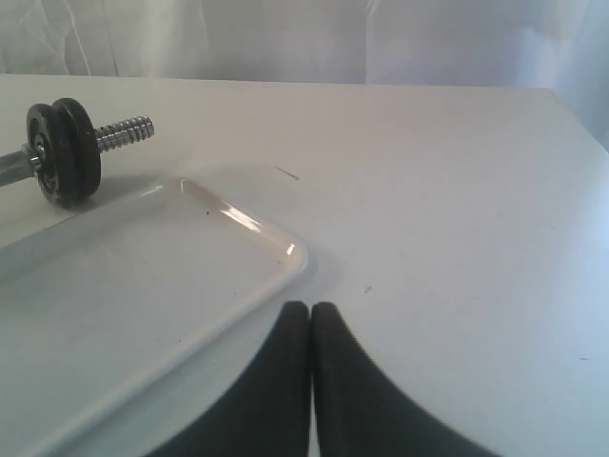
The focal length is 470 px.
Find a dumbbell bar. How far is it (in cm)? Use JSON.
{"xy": [64, 147], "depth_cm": 41.1}
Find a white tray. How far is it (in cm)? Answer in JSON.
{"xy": [119, 290], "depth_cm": 35.6}
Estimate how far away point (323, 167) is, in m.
0.515
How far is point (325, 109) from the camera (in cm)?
64.7
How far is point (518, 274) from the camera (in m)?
0.376
